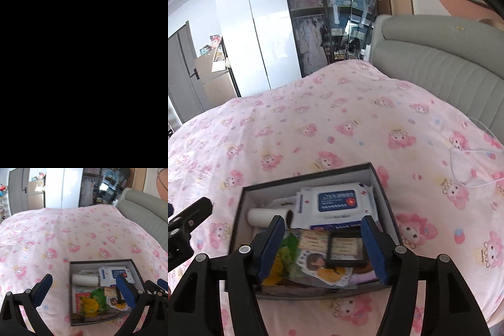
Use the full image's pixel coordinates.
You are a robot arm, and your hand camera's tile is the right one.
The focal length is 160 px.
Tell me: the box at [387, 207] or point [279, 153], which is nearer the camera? the box at [387, 207]
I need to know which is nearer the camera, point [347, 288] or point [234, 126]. point [347, 288]
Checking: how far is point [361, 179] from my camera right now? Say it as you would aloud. three hundred forty-eight millimetres
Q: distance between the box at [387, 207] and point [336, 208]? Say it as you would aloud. ninety-three millimetres
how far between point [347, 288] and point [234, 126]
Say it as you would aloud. eight hundred thirty-eight millimetres
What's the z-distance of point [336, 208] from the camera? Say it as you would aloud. two hundred ninety-two millimetres
